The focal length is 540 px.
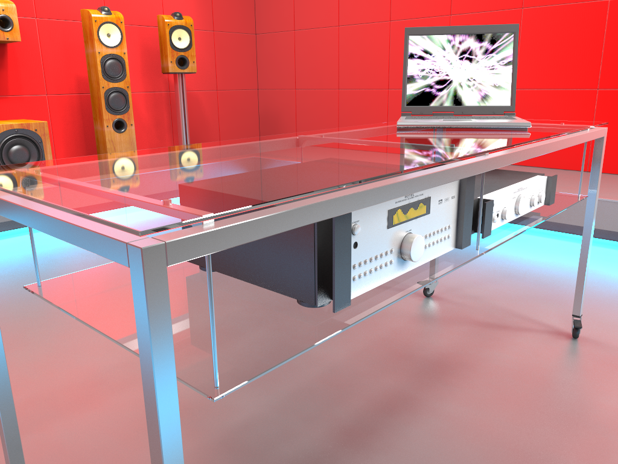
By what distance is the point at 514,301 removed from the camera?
2.05 metres

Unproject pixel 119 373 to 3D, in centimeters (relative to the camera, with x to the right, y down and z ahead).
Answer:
(-56, 41, 157)

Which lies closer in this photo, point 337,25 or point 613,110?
point 613,110

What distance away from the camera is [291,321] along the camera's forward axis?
2.56ft

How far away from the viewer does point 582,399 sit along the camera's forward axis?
1413 millimetres

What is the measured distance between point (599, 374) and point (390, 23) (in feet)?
10.6

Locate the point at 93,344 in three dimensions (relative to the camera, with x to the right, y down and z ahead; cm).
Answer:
(-70, 37, 175)

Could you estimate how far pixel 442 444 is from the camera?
1.24 m

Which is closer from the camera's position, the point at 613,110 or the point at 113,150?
the point at 613,110

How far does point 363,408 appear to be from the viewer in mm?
1387

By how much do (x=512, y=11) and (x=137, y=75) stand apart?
2773mm

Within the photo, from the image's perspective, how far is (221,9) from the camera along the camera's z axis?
4.69 metres

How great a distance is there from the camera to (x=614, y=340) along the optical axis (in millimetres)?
1728

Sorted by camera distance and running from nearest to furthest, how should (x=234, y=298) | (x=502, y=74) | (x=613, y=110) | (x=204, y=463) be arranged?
(x=234, y=298) → (x=204, y=463) → (x=502, y=74) → (x=613, y=110)

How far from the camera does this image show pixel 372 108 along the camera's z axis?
4.33 m

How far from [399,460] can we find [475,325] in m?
0.77

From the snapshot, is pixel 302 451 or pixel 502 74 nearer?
pixel 302 451

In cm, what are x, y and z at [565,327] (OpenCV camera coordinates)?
(87, 33, 182)

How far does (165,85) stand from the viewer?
14.5ft

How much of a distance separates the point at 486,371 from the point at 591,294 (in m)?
0.82

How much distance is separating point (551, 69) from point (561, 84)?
0.12 metres

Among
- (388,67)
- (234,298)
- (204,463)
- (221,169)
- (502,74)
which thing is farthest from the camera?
(388,67)

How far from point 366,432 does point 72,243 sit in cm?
94
